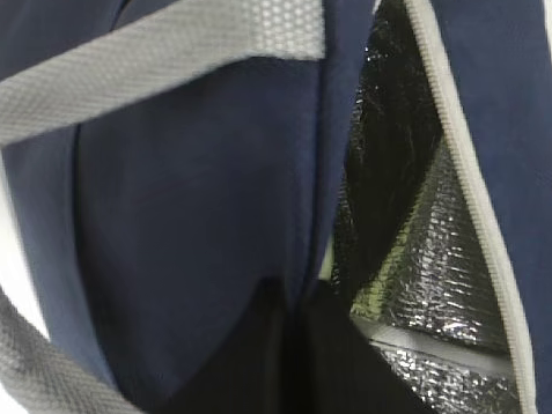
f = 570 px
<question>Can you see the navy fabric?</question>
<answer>yes</answer>
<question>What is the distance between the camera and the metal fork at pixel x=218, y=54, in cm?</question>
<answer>not in the image</answer>
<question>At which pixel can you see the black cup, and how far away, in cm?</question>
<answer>no black cup in view</answer>
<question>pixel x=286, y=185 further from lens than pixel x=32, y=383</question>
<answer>no</answer>
